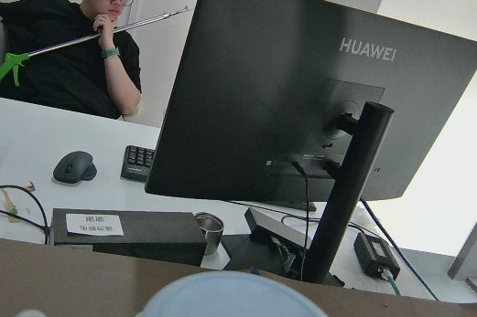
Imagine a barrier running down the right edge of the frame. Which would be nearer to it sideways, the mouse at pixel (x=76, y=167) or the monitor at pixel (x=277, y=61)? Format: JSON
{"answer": "the monitor"}
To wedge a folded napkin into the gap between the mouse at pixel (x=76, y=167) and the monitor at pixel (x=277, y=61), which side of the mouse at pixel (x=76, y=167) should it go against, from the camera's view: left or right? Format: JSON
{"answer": "right"}
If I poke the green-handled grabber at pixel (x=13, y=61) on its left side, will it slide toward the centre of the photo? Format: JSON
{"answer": "yes"}
